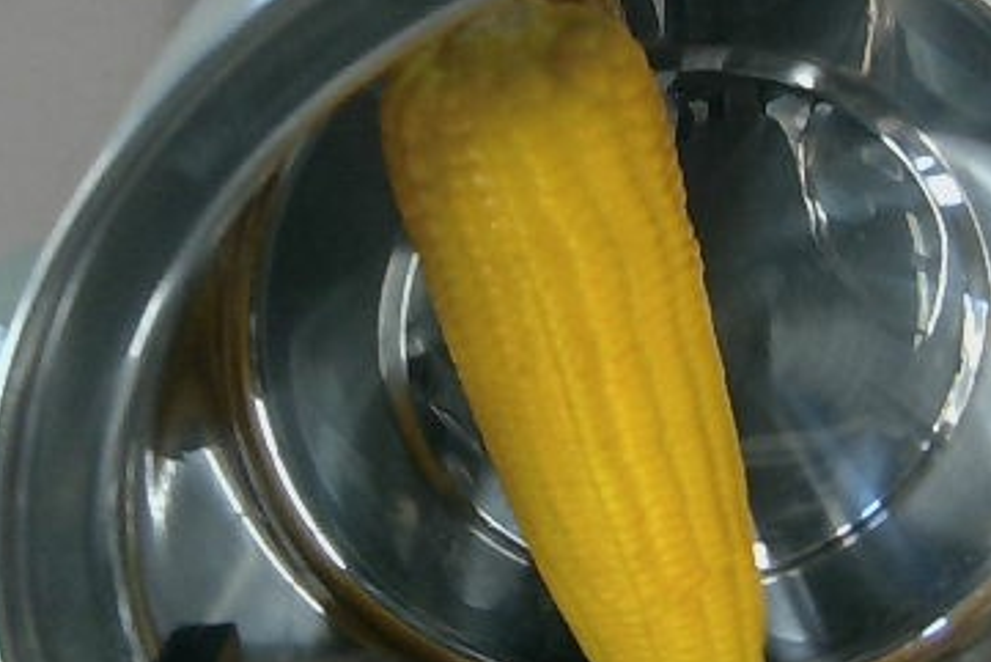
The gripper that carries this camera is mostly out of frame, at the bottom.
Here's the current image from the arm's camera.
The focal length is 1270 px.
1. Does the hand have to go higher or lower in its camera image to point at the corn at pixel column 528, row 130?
Up
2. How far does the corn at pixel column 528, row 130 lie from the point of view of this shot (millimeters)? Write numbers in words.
Two hundred eight millimetres
